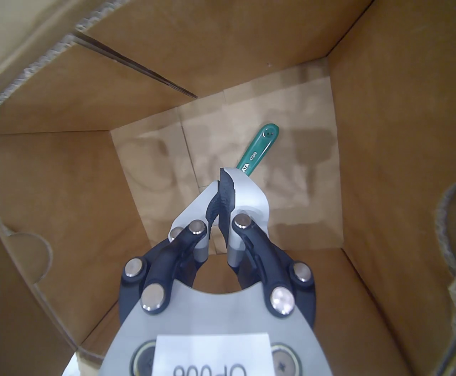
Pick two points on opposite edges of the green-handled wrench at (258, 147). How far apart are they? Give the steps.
Real span ≈ 2.2 cm
Opposite edges: (251, 142), (266, 153)
Span in pixels = √((266 − 251)² + (153 − 142)²) = 19 px
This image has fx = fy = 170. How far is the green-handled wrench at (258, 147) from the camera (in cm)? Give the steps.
Depth = focal length × real span ÷ span in pixels = 170 × 2.2 ÷ 19 = 19.7 cm
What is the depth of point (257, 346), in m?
0.045
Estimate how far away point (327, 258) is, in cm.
20.2
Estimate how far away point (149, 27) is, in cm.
7.5
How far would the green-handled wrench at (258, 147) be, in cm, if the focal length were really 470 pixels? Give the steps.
Depth = focal length × real span ÷ span in pixels = 470 × 2.2 ÷ 19 = 54.4 cm
